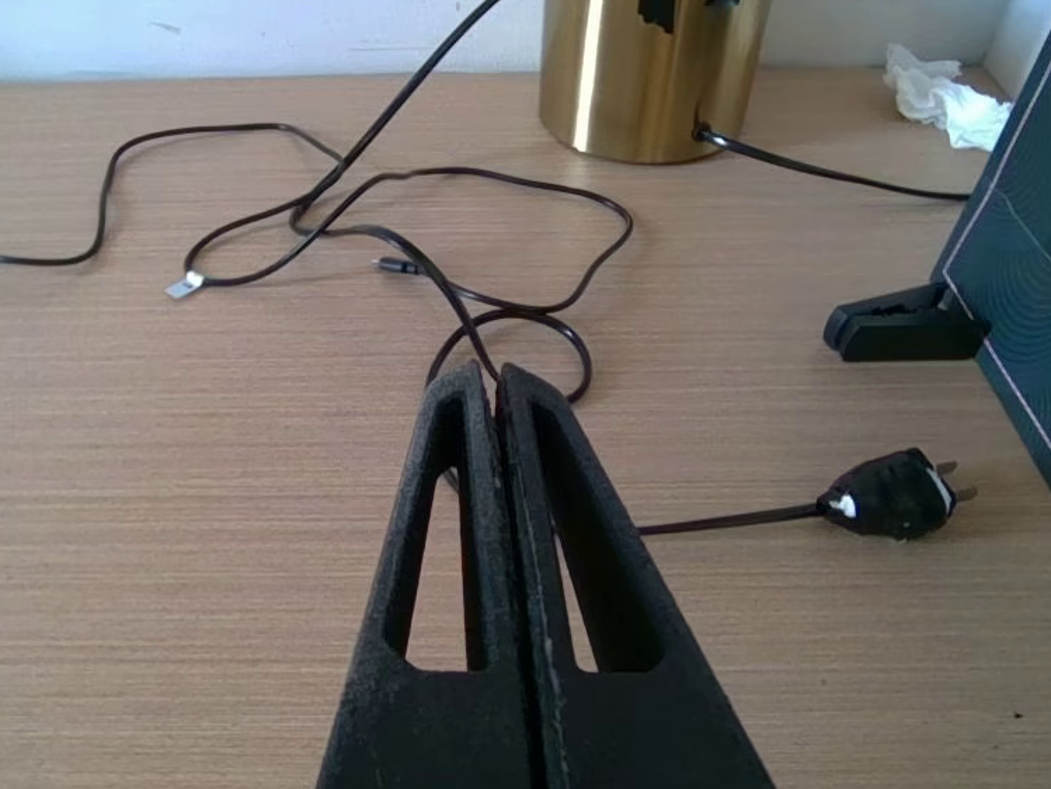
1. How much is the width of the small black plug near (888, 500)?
It's about 3.2 cm across.
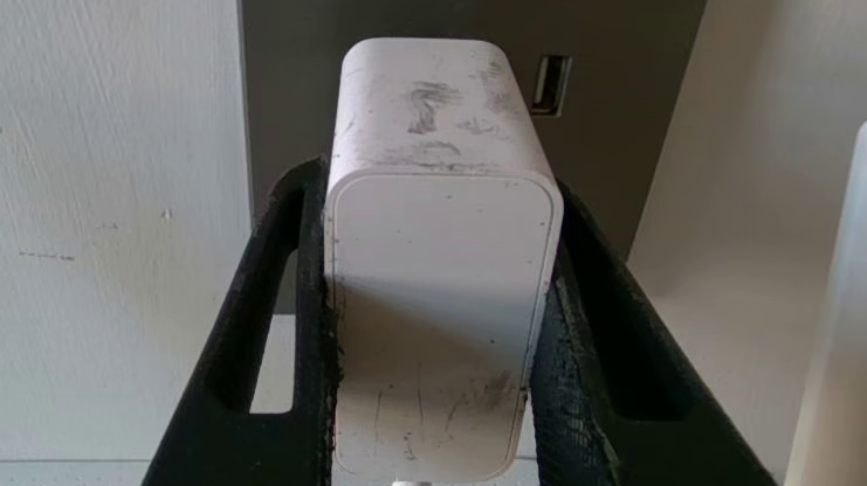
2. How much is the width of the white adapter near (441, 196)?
It's about 3.1 cm across.
